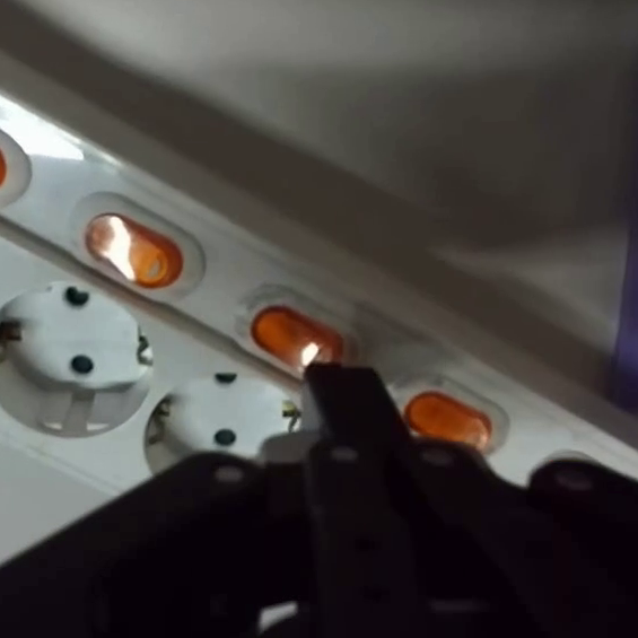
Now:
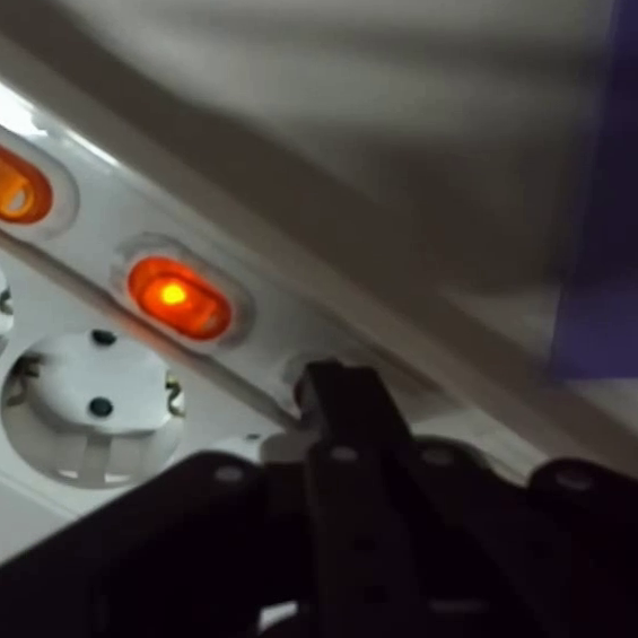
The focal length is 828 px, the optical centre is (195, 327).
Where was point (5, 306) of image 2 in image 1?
[142, 358]
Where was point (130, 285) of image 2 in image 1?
[253, 331]
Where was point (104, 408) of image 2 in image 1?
[227, 437]
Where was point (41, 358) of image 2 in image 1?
[170, 399]
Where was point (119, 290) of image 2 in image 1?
[242, 336]
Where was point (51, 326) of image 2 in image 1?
[180, 371]
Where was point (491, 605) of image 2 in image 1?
on the gripper
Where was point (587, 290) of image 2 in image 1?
out of view
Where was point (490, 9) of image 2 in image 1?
[545, 56]
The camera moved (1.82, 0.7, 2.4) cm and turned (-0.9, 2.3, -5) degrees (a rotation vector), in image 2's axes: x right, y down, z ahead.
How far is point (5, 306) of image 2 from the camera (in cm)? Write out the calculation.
In image 1: (142, 358)
Lens distortion: small
With the camera's turn undone = (142, 358) rotated by (0.9, -2.3, 5) degrees = (107, 339)
Disparity in x = 107 - 5 = 102 px
Pixels from centre = 107 - 195 = -88 px
Depth = (focal length * move right - pixels from centre * move ahead) / disparity = (828 * 1.82 - (-88) * 2.4) / 102 = (1506.96 - (-211.2)) / 102 = 1718.16 / 102 = 16.8 cm
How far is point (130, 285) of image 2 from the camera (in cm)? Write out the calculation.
In image 1: (253, 331)
Lens distortion: small
With the camera's turn undone = (253, 331) rotated by (0.9, -2.3, 5) degrees = (220, 322)
Disparity in x = 220 - 130 = 90 px
Pixels from centre = 220 - 195 = 25 px
Depth = (focal length * move right - pixels from centre * move ahead) / disparity = (828 * 1.82 - 25 * 2.4) / 90 = (1506.96 - 60) / 90 = 1446.96 / 90 = 16.1 cm
